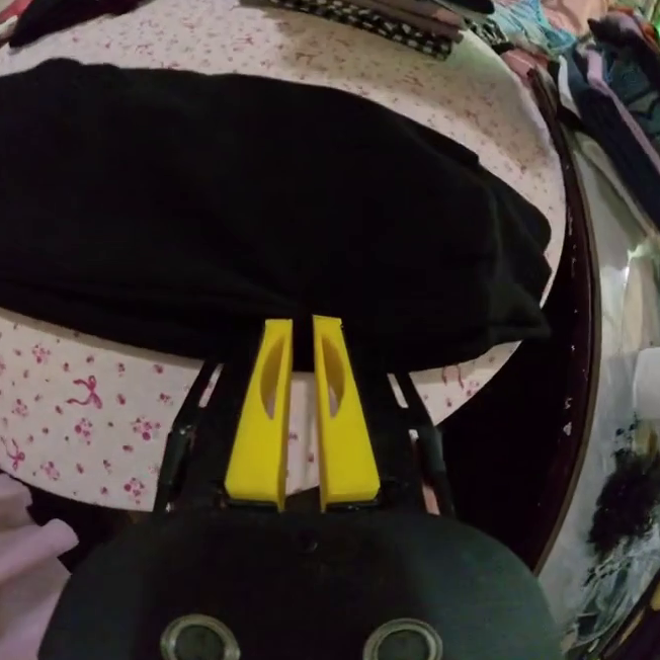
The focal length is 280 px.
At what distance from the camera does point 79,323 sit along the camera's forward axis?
0.164 metres

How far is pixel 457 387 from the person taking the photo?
231mm

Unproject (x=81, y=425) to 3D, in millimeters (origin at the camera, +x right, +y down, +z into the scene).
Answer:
(-188, 76, 157)

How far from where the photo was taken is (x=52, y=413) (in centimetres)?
15.1

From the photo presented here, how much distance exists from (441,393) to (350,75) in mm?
379

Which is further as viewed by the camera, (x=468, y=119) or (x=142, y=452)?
(x=468, y=119)

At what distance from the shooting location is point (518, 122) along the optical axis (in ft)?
1.130

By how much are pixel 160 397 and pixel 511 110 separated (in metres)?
0.641

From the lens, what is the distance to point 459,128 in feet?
0.967

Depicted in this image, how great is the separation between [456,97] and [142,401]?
0.528 metres

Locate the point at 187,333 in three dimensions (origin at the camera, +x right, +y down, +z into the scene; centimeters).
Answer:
(-9.9, 0.3, 18.2)

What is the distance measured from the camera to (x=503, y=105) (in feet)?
1.135

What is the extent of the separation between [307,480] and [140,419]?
0.129 metres

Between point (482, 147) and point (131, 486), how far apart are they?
1.695ft

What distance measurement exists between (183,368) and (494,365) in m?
0.269

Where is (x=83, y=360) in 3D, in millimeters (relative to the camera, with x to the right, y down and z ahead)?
(-189, 25, 166)

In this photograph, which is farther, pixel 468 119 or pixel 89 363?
pixel 468 119

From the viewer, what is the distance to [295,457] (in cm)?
18.8

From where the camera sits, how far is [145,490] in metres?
0.162

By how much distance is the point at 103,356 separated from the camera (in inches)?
6.71
